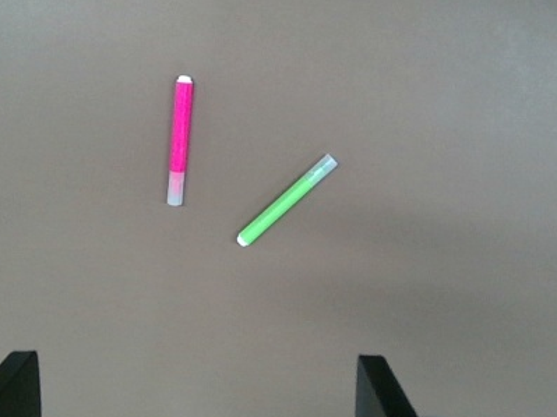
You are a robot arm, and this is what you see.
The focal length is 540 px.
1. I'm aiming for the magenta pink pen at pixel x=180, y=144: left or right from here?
left
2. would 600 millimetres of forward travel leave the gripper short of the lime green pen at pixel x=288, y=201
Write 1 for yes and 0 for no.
0
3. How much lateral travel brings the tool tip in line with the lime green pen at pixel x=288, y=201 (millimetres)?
right by 65
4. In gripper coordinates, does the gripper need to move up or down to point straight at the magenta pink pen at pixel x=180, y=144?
up
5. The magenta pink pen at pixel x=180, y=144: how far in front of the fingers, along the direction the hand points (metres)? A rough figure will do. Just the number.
0.39
